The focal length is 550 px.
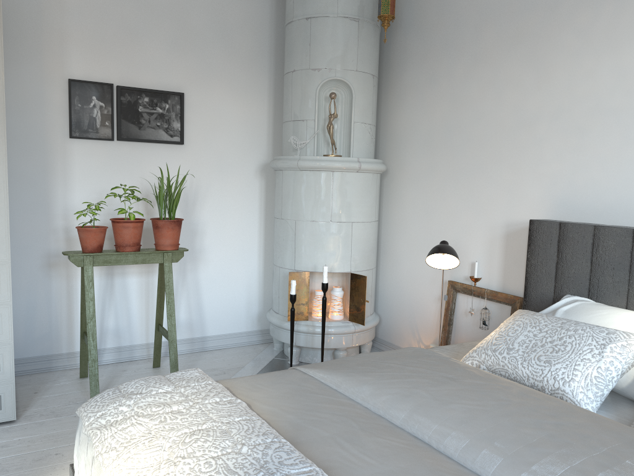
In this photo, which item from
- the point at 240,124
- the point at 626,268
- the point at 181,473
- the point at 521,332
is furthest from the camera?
the point at 240,124

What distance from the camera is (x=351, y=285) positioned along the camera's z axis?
3473mm

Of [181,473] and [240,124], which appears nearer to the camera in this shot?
[181,473]

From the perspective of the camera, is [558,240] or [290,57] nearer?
[558,240]

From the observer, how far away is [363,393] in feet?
5.35

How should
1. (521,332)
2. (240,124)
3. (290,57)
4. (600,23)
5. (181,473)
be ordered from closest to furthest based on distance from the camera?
(181,473) < (521,332) < (600,23) < (290,57) < (240,124)

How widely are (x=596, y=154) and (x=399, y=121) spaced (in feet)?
4.79

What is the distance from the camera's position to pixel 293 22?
3424 millimetres

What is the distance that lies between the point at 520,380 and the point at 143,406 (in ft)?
3.89

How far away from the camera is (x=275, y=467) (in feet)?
3.66

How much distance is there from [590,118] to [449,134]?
2.97ft

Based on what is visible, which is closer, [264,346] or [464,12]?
[464,12]

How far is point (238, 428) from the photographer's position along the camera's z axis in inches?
51.1

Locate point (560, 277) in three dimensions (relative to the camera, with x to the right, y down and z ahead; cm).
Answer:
(110, 14, 249)

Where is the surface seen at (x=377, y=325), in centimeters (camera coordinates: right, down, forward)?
(44, 56, 397)

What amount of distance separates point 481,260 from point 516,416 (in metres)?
1.80

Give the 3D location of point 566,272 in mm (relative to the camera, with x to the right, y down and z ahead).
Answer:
(1118, 109, 2463)

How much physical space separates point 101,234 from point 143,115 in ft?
3.02

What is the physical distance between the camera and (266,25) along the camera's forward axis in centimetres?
381

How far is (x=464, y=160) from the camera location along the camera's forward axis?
3.19 meters

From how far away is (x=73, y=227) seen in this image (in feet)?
11.0

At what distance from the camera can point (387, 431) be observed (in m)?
1.44

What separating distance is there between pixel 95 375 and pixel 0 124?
132 cm
